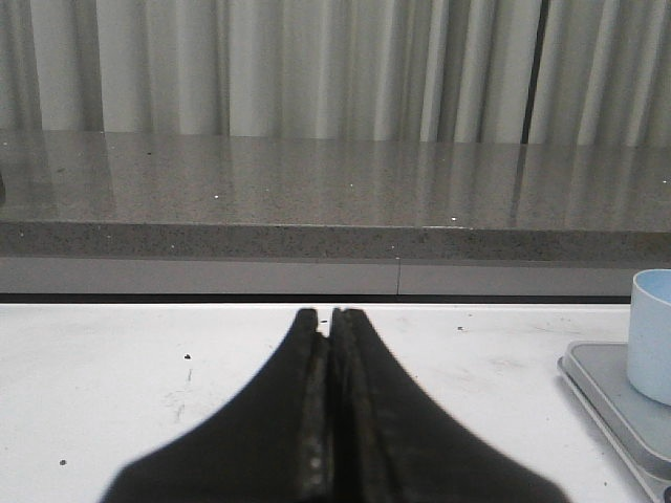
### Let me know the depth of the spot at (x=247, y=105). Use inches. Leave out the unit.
45.6

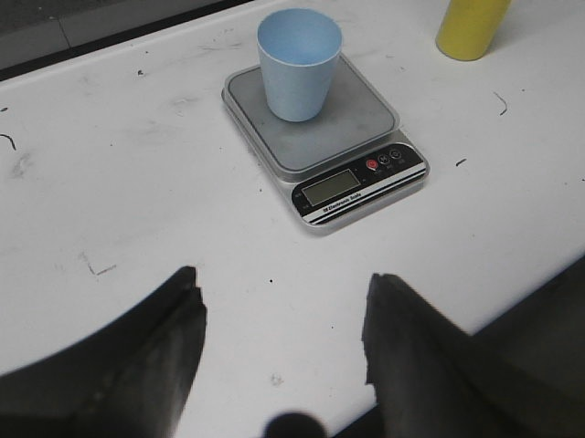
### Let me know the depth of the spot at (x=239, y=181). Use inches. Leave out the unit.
17.8

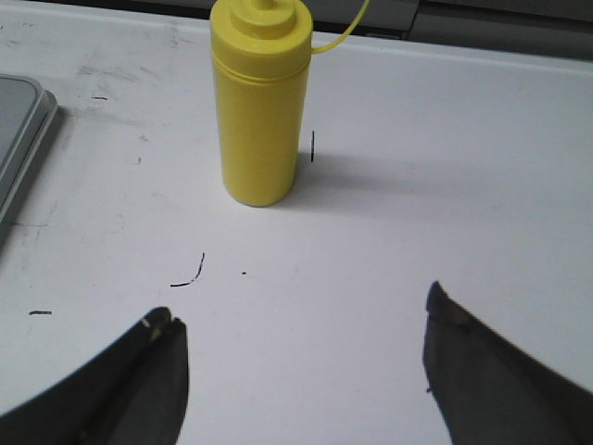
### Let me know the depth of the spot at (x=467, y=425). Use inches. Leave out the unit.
3.6

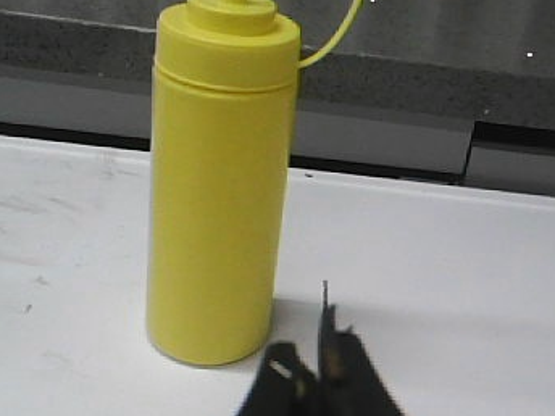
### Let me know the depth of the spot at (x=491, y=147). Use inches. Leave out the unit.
23.2

